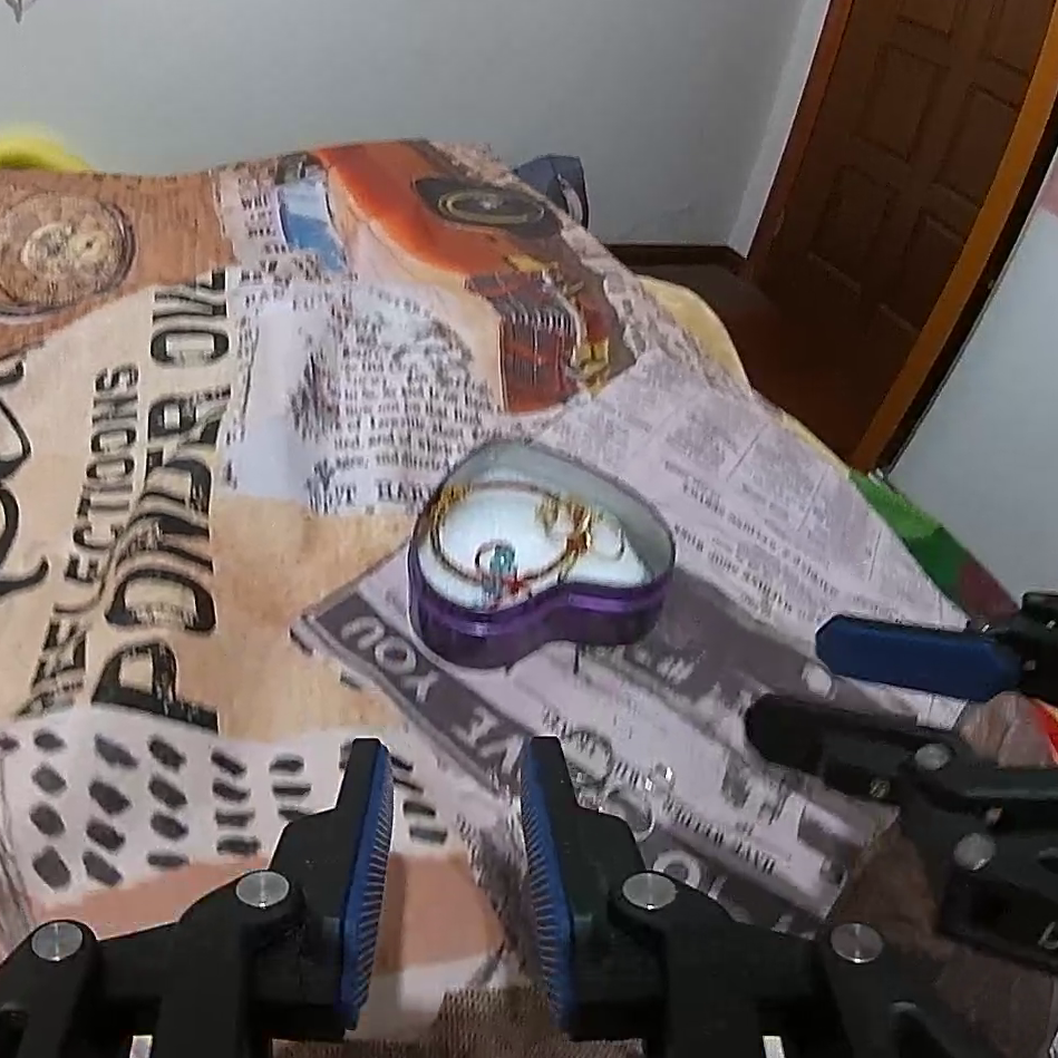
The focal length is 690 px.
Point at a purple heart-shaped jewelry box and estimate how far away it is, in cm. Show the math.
Position in the image: (539, 569)
Edges: (417, 522), (656, 617)
Apparent size = √((656 - 417)² + (617 - 522)²) = 257 px
True size ≈ 9.8 cm
Distance = focal length × true size / apparent size = 690 × 9.8 / 257 = 26.3 cm
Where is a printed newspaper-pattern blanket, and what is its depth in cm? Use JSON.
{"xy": [100, 493], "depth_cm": 26.6}
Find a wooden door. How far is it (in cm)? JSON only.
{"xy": [940, 93], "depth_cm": 110.3}
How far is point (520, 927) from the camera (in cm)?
16.5
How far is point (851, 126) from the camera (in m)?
1.403
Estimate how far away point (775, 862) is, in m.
0.196
